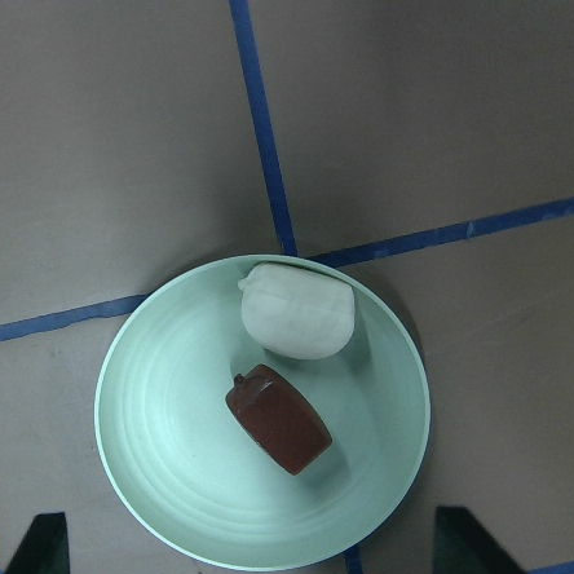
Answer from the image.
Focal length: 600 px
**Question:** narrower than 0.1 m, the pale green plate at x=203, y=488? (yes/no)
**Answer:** No.

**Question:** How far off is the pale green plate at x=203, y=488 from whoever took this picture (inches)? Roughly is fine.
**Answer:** 15 in.

